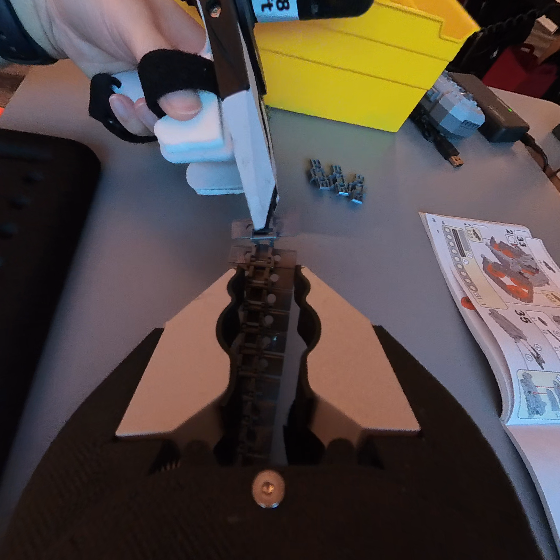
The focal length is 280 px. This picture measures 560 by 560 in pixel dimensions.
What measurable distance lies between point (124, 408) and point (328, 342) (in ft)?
0.192

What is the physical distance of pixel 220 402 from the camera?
2.67 inches

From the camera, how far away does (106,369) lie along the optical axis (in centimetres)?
14.5

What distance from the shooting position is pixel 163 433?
61 mm

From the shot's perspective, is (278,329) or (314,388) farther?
(278,329)

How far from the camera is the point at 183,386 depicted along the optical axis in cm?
7.2

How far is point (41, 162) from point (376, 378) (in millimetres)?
231

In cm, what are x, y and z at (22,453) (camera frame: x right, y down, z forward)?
(-11.6, 7.9, 11.9)

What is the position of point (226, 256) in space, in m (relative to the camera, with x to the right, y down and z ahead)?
(-0.039, -0.015, 0.200)

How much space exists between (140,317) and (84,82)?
0.803 ft

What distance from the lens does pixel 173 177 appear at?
22.7cm

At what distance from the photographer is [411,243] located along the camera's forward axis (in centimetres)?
25.1

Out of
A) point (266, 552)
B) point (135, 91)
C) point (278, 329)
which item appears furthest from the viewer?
point (135, 91)

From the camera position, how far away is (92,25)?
15.2cm

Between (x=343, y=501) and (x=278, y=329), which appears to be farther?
(x=278, y=329)

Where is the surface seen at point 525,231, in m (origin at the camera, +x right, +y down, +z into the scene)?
(0.251, -0.047, 0.296)

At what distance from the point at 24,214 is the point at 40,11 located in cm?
10.8

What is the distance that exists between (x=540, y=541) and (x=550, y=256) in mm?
250

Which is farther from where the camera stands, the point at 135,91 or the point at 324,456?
the point at 135,91

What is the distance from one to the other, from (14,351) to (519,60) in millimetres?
3334

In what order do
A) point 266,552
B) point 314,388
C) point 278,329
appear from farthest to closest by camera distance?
point 278,329 → point 314,388 → point 266,552

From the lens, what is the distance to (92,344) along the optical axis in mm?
149

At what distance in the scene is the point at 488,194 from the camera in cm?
32.1
